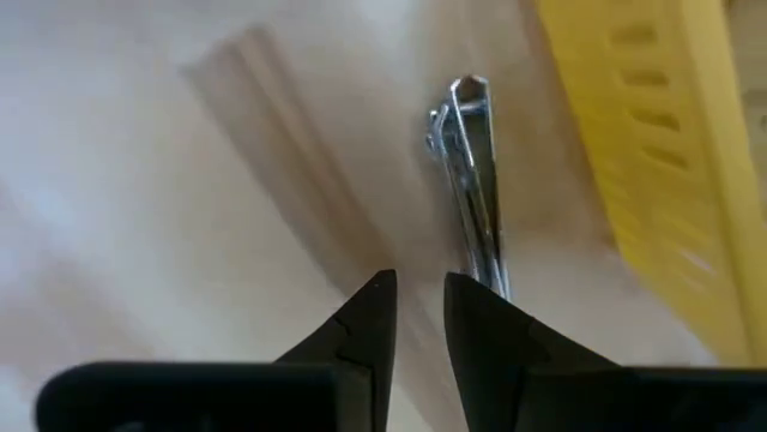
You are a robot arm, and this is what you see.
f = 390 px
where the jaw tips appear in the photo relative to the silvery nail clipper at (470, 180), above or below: below
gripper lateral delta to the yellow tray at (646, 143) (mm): right: 40
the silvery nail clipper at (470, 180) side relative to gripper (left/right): right
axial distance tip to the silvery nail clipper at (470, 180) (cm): 0.6
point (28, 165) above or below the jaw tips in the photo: above
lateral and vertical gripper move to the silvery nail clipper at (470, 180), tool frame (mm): right: 13, up: 28
